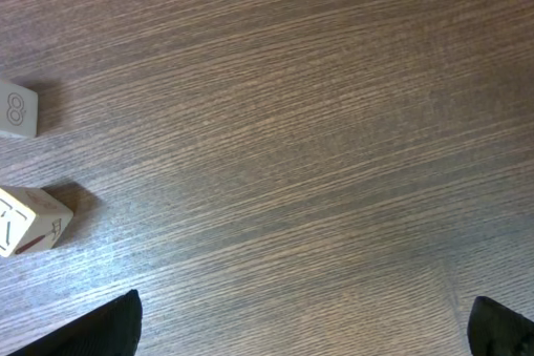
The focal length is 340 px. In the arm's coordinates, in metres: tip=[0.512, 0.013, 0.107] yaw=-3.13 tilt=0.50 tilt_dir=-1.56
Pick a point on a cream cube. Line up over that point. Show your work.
Cream cube: pixel (22, 218)
Spot straight below the gripper: (305, 258)
Gap right in the image: about -0.156 m
Gap up in the image: about 0.023 m
Image right, in the arm's axes = (cos(yaw), sin(yaw)) = (cos(-3.13), sin(-3.13)) = (-1.000, -0.012)
Image up, in the arm's axes = (-sin(yaw), cos(yaw)) = (0.012, -1.000)
Move = gap right * image right + gap up * image up = -0.156 * (-1.000, -0.012) + 0.023 * (0.012, -1.000) = (0.156, -0.021) m
New position = tip + move = (0.512, 0.013) + (0.156, -0.021) = (0.668, -0.008) m
Length of the move = sqrt(0.156^2 + (-0.021)^2) = 0.157 m
Lined up to begin with (within 0.02 m)? 0.157 >= 0.02, so no
